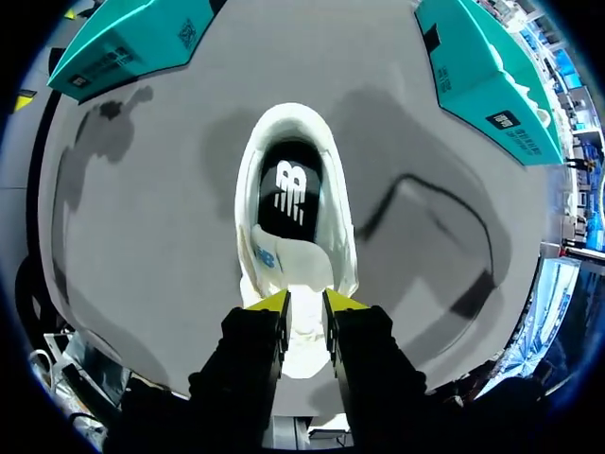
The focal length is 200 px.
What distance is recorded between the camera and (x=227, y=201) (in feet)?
0.72

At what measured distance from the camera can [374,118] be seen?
0.742 feet

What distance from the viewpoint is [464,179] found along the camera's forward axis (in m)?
0.25

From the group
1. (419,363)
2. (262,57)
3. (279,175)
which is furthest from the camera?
(419,363)

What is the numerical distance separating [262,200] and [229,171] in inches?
2.71

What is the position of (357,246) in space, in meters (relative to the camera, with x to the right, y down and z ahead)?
(0.061, 0.034, 0.236)

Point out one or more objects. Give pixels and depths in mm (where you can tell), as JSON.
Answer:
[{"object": "black insole", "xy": [288, 194], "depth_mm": 186}, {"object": "shoe tongue", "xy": [304, 285]}]

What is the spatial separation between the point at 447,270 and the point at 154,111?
508mm

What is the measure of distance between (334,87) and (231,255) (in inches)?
9.74

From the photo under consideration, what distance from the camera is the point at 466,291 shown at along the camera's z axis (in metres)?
0.27

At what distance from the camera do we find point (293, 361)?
0.17 metres

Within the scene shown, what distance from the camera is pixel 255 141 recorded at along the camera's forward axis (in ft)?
0.41

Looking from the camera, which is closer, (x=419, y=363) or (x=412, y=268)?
(x=412, y=268)

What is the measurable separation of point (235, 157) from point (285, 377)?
0.33m

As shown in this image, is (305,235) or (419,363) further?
(419,363)

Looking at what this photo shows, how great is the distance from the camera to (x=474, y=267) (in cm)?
26.2

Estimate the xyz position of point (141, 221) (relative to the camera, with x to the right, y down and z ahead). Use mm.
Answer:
(-229, 5, 208)

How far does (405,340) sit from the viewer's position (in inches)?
10.14
